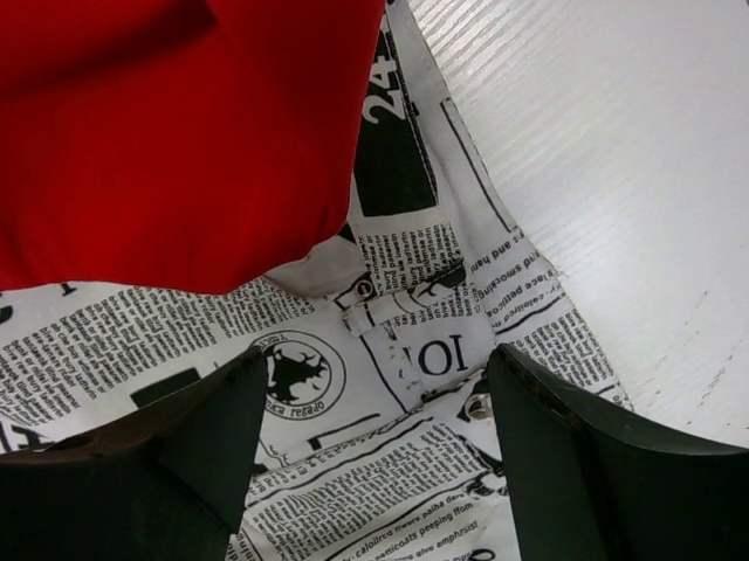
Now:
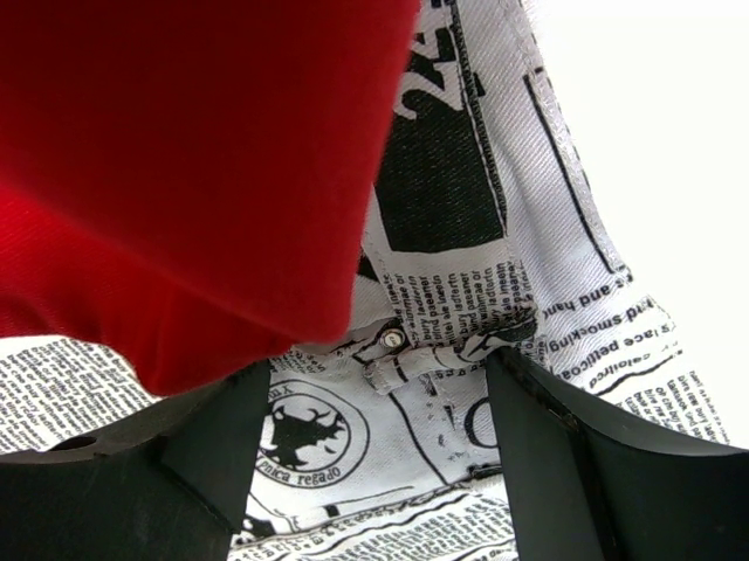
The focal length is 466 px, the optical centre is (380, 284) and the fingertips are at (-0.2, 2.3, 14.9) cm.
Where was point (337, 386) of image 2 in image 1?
[322, 329]
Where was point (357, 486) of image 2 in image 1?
[336, 417]
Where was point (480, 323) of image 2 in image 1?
[426, 276]
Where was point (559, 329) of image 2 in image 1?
[482, 279]
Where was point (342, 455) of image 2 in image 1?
[325, 391]
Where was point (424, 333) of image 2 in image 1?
[386, 283]
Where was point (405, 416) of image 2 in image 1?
[373, 357]
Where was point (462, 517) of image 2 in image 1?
[419, 449]
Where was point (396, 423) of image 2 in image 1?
[366, 362]
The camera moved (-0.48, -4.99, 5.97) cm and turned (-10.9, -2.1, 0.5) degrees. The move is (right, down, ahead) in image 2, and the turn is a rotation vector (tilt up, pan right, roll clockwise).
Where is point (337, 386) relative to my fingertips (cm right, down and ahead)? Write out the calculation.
Match in image 1: (322, 329)
Lens distortion: small
Corrected for the turn = (322, 329) rotated by (10.9, 2.1, -0.5) degrees = (339, 240)
Shift in y = 240 − 386 = -146 px
Pixels from centre = 240 − 284 = -44 px
Depth = (focal length × move down − pixels from centre × move ahead) ÷ shift = (466 × (-4.99) − (-44) × 5.97) ÷ (-146) = (-2325.34 − (-262.68)) ÷ (-146) = -2062.66 ÷ (-146) = 14.1 cm
Right of the camera = (x − centre x) × depth ÷ focal length = (337 − 380) × 14.1 ÷ 466 = -1.3 cm
Down from the camera = (y − centre y) × depth ÷ focal length = (386 − 284) × 14.1 ÷ 466 = 3.1 cm
From the fingertips = (right, down, depth) − fingertips = (-1.3, 3.1, 14.1) − (-0.2, 2.3, 14.9) = (-1.1, 0.8, -0.8) cm
Is that point where the fingertips would close? yes
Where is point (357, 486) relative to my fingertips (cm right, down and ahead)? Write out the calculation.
Match in image 1: (336, 417)
Lens distortion: small
Corrected for the turn = (336, 417) rotated by (10.9, 2.1, -0.5) degrees = (355, 325)
Shift in y = 325 − 486 = -161 px
Pixels from centre = 325 − 284 = 41 px
Depth = (focal length × move down − pixels from centre × move ahead) ÷ shift = (466 × (-4.99) − 41 × 5.97) ÷ (-161) = (-2325.34 − 244.77) ÷ (-161) = -2570.11 ÷ (-161) = 16.0 cm
Right of the camera = (x − centre x) × depth ÷ focal length = (357 − 380) × 16.0 ÷ 466 = -0.8 cm
Down from the camera = (y − centre y) × depth ÷ focal length = (486 − 284) × 16.0 ÷ 466 = 6.9 cm
From the fingertips = (right, down, depth) − fingertips = (-0.8, 6.9, 16.0) − (-0.2, 2.3, 14.9) = (-0.6, 4.6, 1.1) cm
Is that point where the fingertips would close? no
